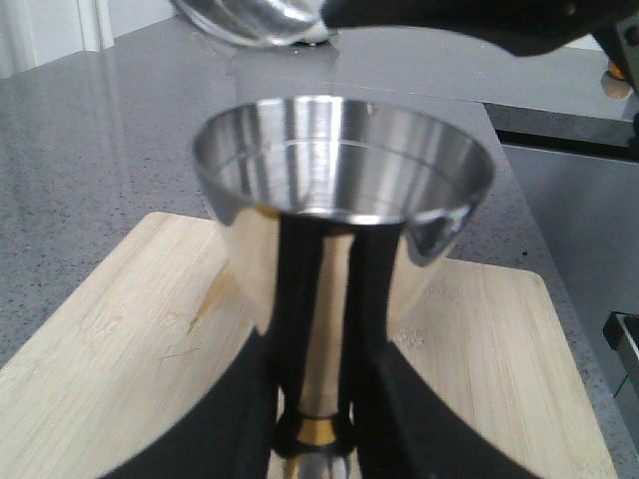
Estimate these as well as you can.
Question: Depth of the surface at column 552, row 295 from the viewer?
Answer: 13.6 inches

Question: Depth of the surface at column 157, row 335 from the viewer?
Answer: 10.1 inches

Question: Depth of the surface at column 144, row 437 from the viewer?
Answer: 8.2 inches

